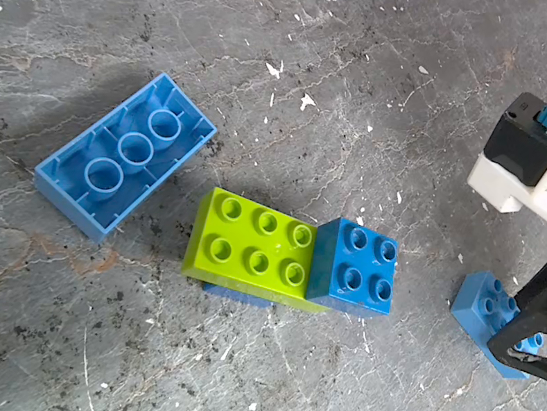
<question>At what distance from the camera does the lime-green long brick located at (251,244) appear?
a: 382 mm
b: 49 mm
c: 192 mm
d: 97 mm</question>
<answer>c</answer>
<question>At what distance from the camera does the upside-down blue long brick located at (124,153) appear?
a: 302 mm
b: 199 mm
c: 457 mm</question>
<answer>b</answer>
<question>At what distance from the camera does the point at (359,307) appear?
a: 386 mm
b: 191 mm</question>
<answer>b</answer>
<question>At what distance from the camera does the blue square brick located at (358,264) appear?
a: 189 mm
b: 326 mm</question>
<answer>a</answer>
